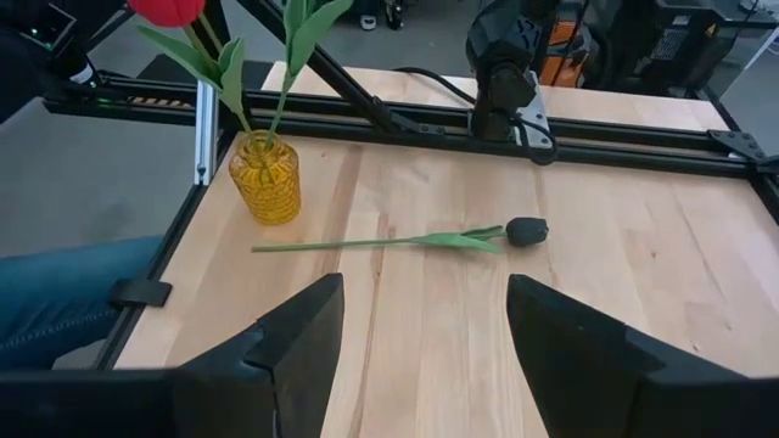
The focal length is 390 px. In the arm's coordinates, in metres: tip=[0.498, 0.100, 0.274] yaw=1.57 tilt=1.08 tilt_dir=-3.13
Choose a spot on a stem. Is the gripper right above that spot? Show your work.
Stem: at (301, 247)
Spot straight below the gripper: below the picture
Gap right in the picture ≈ -0.116 m
Gap up in the picture ≈ 0.213 m
Picture right, in the arm's axes = (cos(yaw), sin(yaw)) = (cos(1.57), sin(1.57)) = (0.001, 1.000)
Picture up, in the arm's axes = (-sin(yaw), cos(yaw)) = (-1.000, 0.001)
Move = gap right · picture right + gap up · picture up = -0.116 · (0.001, 1.000) + 0.213 · (-1.000, 0.001) = (-0.213, -0.116) m
Target = tip + move = (0.498, 0.100) + (-0.213, -0.116) = (0.285, -0.016) m
Distance to move = √((-0.213)² + (-0.116)²) = 0.243 m
Lined up (within 0.02 m)? 0.243 ≥ 0.02, so no
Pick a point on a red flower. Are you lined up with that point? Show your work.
Red flower: at (177, 18)
Spot straight below the gripper: below the picture
Gap right in the picture ≈ -0.121 m
Gap up in the picture ≈ 0.150 m
Picture right, in the arm's axes = (cos(yaw), sin(yaw)) = (cos(1.57), sin(1.57)) = (0.001, 1.000)
Picture up, in the arm's axes = (-sin(yaw), cos(yaw)) = (-1.000, 0.001)
Move = gap right · picture right + gap up · picture up = -0.121 · (0.001, 1.000) + 0.150 · (-1.000, 0.001) = (-0.150, -0.121) m
Target = tip + move = (0.498, 0.100) + (-0.150, -0.121) = (0.348, -0.021) m
Distance to move = √((-0.150)² + (-0.121)²) = 0.193 m
Lined up (within 0.02 m)? 0.193 ≥ 0.02, so no
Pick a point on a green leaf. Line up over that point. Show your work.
Green leaf: at (185, 55)
Spot straight below the gripper: below the picture
Gap right in the picture ≈ -0.139 m
Gap up in the picture ≈ 0.178 m
Picture right, in the arm's axes = (cos(yaw), sin(yaw)) = (cos(1.57), sin(1.57)) = (0.001, 1.000)
Picture up, in the arm's axes = (-sin(yaw), cos(yaw)) = (-1.000, 0.001)
Move = gap right · picture right + gap up · picture up = -0.139 · (0.001, 1.000) + 0.178 · (-1.000, 0.001) = (-0.178, -0.139) m
Target = tip + move = (0.498, 0.100) + (-0.178, -0.139) = (0.320, -0.039) m
Distance to move = √((-0.178)² + (-0.139)²) = 0.226 m
Lined up already (within 0.02 m)? 0.226 ≥ 0.02, so no
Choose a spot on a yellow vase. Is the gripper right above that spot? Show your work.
Yellow vase: at (263, 166)
Spot straight below the gripper: below the picture
Gap right in the picture ≈ -0.147 m
Gap up in the picture ≈ 0.256 m
Picture right, in the arm's axes = (cos(yaw), sin(yaw)) = (cos(1.57), sin(1.57)) = (0.001, 1.000)
Picture up, in the arm's axes = (-sin(yaw), cos(yaw)) = (-1.000, 0.001)
Move = gap right · picture right + gap up · picture up = -0.147 · (0.001, 1.000) + 0.256 · (-1.000, 0.001) = (-0.256, -0.147) m
Target = tip + move = (0.498, 0.100) + (-0.256, -0.147) = (0.242, -0.047) m
Distance to move = √((-0.256)² + (-0.147)²) = 0.295 m
Lined up (within 0.02 m)? 0.295 ≥ 0.02, so no
